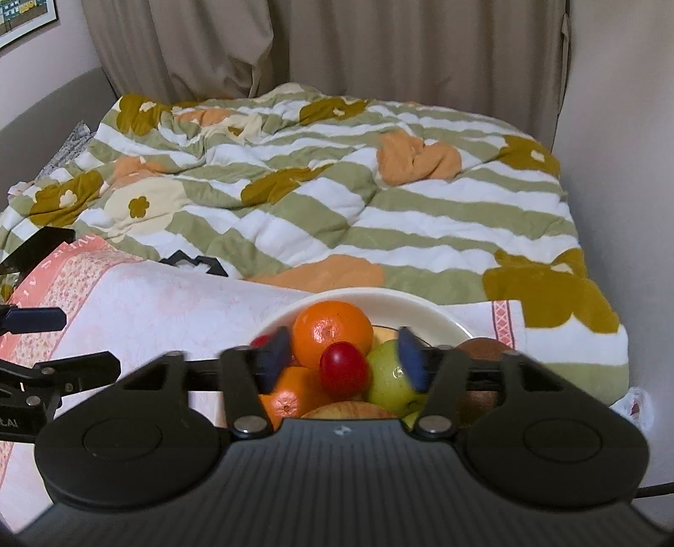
Find the distance between pixel column 376, row 161 and the camera.
1) 69 cm
2) 139 cm
1) 69 cm
More than 130 cm between the camera and pixel column 579, row 94?
1) Yes
2) No
2) No
Need depth of pixel column 352, row 351 from the camera.
1) 7 cm
2) 18 cm
3) 9 cm
4) 13 cm
2) 18 cm
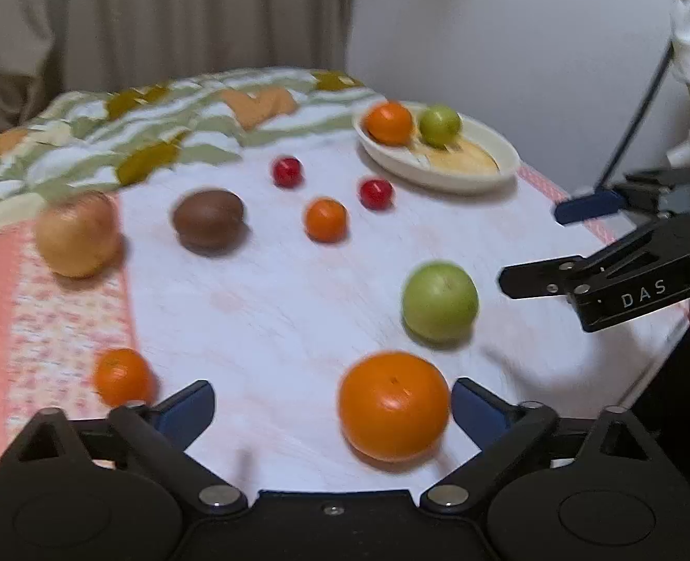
Find the distance between pixel column 50, row 173 and the camera.
1) 104 cm
2) 44 cm
3) 67 cm
4) 28 cm
3) 67 cm
More than 10 cm between the camera and pixel column 410, row 441?
1) No
2) Yes
2) Yes
Need depth of pixel column 522, row 88 from the camera.
1) 41 cm
2) 58 cm
3) 83 cm
3) 83 cm
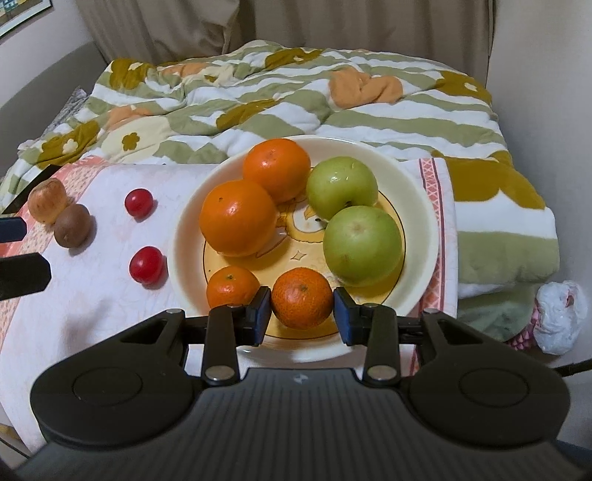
Find the distance between pixel column 176, row 117 and the camera.
1) 41 cm
2) 73 cm
2) 73 cm
More than 17 cm between the camera and pixel column 209, row 266?
1) No
2) Yes
2) Yes
Need depth of pixel column 344, row 26 from the camera.
1) 194 cm
2) 101 cm
2) 101 cm
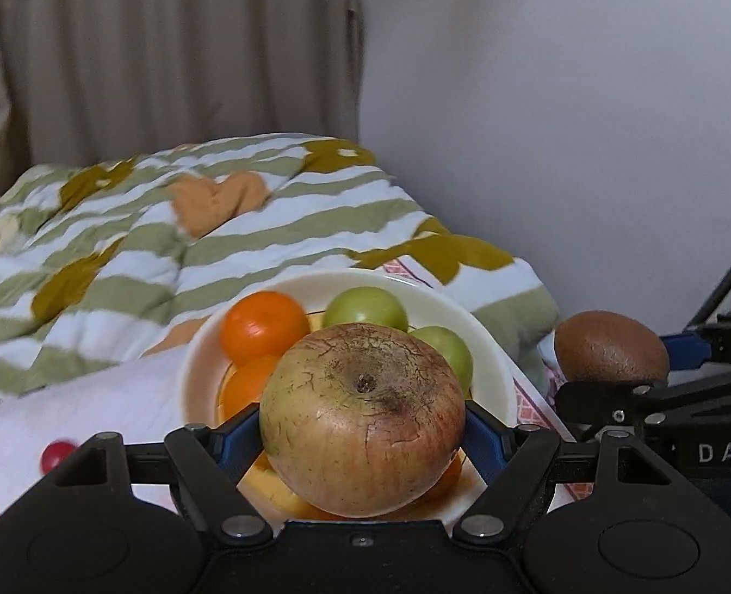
Find the distance between pixel column 52, row 434 and the camera.
1) 40 cm
2) 79 cm
3) 20 cm
4) 155 cm
3) 20 cm
More than 4 cm between the camera and pixel column 545, row 469?
1) No
2) Yes
2) Yes
Need depth of pixel column 397, row 104 from the camera.
1) 50 cm
2) 104 cm
3) 35 cm
4) 72 cm
2) 104 cm
